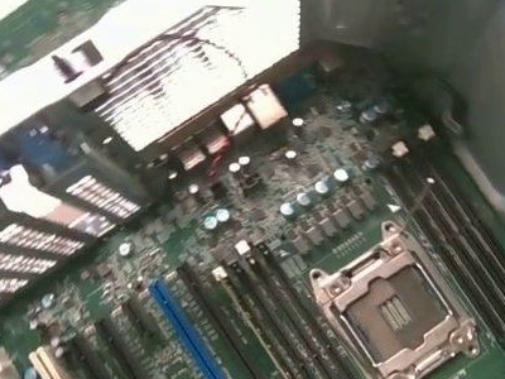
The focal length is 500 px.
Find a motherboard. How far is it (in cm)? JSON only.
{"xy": [323, 257], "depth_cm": 32.2}
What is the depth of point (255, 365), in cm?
31.2
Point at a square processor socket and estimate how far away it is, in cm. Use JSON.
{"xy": [389, 301], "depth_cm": 31.8}
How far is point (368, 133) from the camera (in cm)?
32.9
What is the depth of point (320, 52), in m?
0.309
